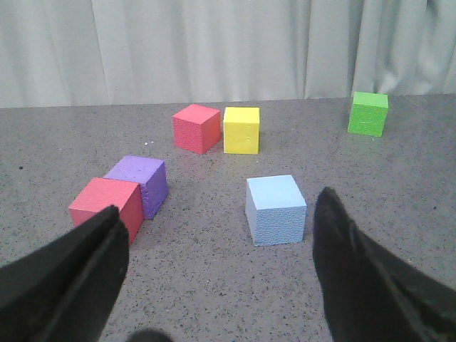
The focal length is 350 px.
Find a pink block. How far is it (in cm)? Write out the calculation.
Location: (102, 192)
Edge pixels: (77, 196), (143, 216)
Span in pixels = sqrt((143 - 77)**2 + (216 - 196)**2) = 69 px
Actual span ~ 8.5 cm
Distance = focal length * actual span / span in pixels = 350 * 8.5 / 69 = 43.1 cm
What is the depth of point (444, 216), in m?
0.464
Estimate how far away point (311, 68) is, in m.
0.767
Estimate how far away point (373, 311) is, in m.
0.079
